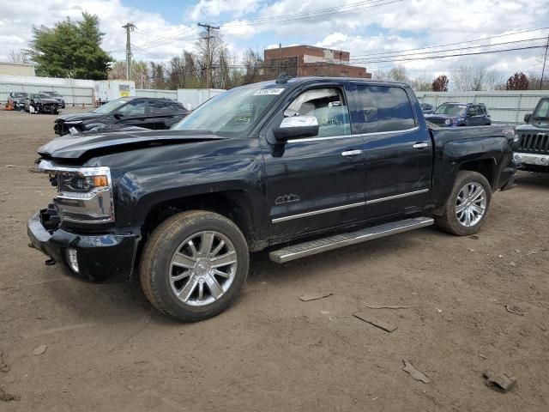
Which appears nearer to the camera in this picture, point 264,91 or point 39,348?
point 39,348

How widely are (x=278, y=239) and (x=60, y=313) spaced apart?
1916 mm

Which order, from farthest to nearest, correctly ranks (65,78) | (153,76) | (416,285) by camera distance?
(153,76) > (65,78) > (416,285)

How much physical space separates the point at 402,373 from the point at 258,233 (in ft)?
5.31

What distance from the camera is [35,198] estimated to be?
7.50 metres

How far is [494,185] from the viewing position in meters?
6.03

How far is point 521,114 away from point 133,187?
29.8 metres

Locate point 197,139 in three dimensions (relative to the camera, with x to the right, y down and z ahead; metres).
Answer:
(-0.62, -0.54, 3.64)

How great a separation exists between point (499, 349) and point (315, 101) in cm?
259

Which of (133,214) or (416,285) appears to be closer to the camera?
(133,214)

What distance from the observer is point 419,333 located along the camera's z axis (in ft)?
11.1

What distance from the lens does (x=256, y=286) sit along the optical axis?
4.27 metres

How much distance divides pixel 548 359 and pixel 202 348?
2368mm

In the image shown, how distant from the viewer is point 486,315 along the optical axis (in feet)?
12.0

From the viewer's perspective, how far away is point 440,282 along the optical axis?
14.2 ft

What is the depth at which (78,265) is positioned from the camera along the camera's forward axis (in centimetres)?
321

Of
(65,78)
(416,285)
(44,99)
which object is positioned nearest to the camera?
(416,285)

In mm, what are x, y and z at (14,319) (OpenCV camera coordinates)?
(-2071, 904, 3590)

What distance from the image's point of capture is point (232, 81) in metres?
62.0

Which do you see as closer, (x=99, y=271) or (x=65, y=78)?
(x=99, y=271)

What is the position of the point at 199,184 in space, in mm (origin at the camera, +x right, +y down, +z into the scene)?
(-573, -160, 3443)

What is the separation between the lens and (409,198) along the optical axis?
493 centimetres

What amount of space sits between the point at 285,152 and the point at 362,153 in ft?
2.93
